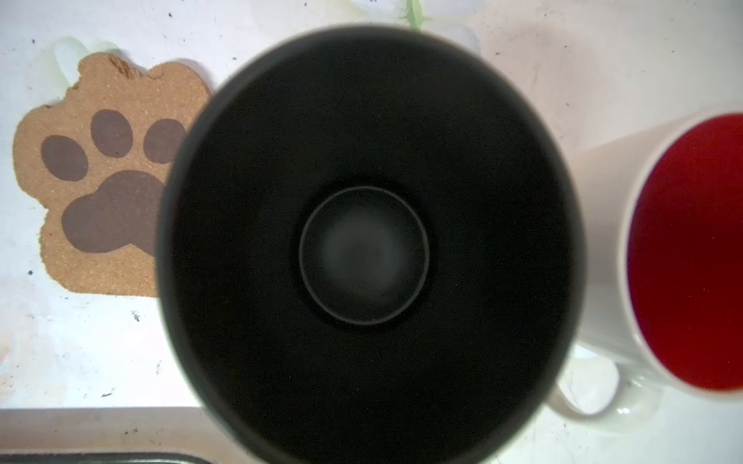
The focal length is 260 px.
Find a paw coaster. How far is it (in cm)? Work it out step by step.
Pixel: (96, 145)
Endpoints: (66, 287), (126, 62)
Apparent span = √((126 − 66)² + (287 − 62)²) = 233 px
True span ≈ 11.9 cm
Distance from the camera = focal length × true span / apparent span = 260 × 11.9 / 233 = 13.3 cm
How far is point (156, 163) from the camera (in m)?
0.142
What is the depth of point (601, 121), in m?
0.174
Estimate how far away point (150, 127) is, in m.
0.141
